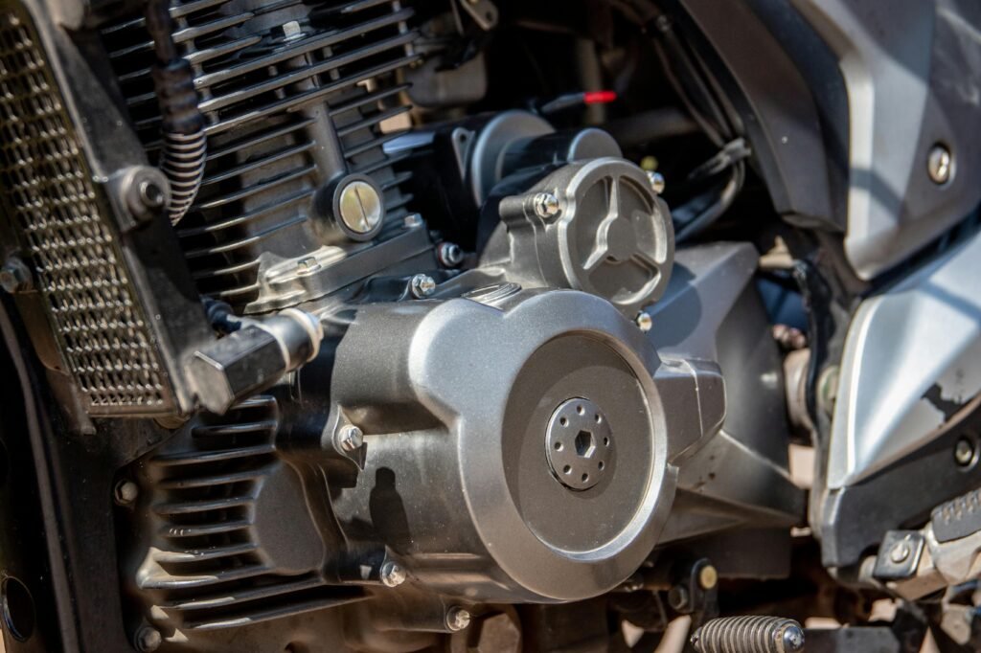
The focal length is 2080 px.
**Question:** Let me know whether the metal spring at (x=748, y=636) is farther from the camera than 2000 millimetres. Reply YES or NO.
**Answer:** NO

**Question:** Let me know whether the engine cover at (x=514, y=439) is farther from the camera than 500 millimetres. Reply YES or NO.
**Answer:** YES

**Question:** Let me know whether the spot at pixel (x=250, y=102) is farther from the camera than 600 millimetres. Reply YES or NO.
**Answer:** YES

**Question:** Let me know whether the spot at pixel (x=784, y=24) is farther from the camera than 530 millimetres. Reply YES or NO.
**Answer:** YES

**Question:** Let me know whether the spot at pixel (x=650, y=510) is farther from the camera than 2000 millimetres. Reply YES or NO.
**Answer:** NO

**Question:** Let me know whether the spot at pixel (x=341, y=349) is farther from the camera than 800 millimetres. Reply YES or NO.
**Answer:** YES

